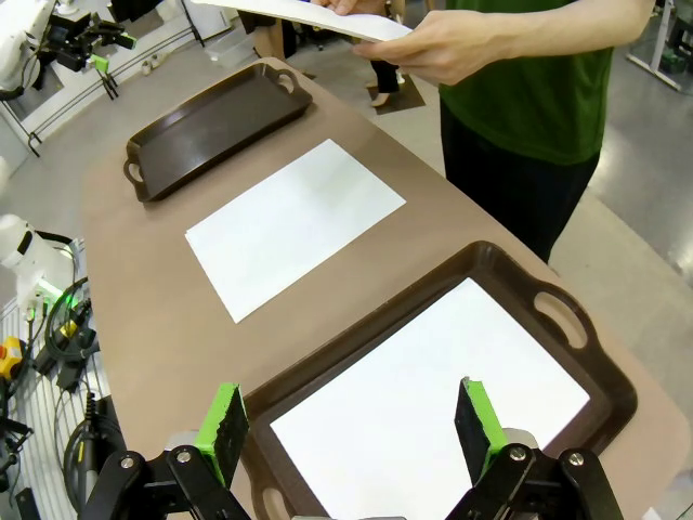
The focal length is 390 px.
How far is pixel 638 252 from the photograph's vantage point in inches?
53.34

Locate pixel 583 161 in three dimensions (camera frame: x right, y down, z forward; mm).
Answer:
(411, -194, 581)

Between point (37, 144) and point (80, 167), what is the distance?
1634mm

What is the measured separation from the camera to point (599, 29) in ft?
1.065

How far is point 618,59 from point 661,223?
5.387ft

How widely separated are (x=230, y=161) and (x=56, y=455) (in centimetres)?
71.4

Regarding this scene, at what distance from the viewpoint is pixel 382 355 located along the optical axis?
0.439 meters

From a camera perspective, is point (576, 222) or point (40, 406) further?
point (576, 222)

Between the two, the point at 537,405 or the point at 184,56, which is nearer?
the point at 537,405

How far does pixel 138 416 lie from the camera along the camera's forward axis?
0.456 m

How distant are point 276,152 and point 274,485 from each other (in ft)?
1.793

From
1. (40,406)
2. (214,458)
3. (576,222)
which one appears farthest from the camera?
(576,222)

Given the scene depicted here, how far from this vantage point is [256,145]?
70.5 centimetres

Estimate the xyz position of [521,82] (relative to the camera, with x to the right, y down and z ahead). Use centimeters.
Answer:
(26.0, -28.6, 50.3)

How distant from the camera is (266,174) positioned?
65.2 centimetres

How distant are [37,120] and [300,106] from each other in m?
4.573

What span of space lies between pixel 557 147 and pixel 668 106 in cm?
234.3

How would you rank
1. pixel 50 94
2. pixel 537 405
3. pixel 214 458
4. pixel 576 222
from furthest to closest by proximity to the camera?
pixel 50 94 → pixel 576 222 → pixel 537 405 → pixel 214 458

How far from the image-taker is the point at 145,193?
2.253 ft

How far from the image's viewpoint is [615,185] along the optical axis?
61.14 inches

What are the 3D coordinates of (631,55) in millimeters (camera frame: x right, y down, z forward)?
(2219, -1699, 2128)

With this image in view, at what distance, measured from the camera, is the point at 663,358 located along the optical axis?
1116 millimetres

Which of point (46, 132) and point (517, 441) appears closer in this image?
point (517, 441)
